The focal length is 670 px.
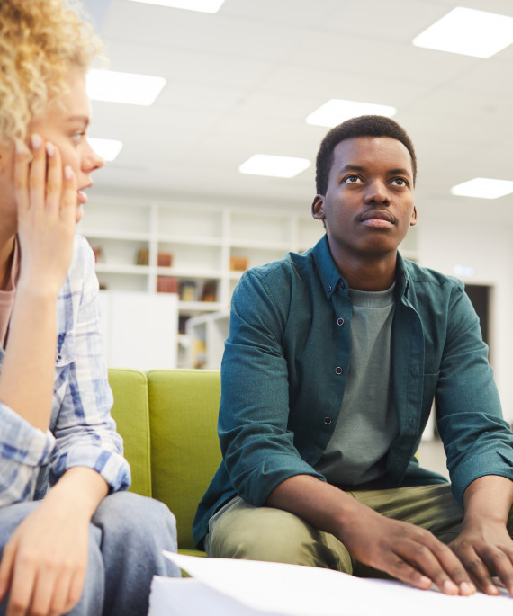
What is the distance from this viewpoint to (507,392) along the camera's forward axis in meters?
9.64

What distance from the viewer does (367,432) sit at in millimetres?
1443

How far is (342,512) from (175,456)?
715 mm

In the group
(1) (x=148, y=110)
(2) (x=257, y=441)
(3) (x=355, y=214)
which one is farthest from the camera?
(1) (x=148, y=110)

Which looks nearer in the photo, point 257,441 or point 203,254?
point 257,441

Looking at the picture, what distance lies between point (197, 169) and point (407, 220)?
6.13 m

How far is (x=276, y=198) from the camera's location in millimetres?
8547

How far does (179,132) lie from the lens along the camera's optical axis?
6.21 metres

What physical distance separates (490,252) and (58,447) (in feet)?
31.5

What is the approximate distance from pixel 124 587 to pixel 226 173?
6.94m

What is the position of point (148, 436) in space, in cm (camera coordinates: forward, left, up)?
(170, 27, -33)

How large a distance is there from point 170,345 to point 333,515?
15.0 ft

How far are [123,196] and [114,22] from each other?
4.42m

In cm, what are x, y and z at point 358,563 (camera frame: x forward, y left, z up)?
(133, -20, -50)

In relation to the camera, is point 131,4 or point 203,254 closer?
point 131,4

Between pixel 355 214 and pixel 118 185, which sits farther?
pixel 118 185

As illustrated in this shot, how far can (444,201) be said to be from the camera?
8.45 meters

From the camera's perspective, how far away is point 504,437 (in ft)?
4.44

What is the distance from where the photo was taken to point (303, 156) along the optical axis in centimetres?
680

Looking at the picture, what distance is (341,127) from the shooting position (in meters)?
1.63

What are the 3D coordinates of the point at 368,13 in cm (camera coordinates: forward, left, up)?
(390, -65, 171)

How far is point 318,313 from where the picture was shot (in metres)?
1.46

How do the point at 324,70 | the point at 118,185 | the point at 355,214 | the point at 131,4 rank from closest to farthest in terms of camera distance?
the point at 355,214, the point at 131,4, the point at 324,70, the point at 118,185
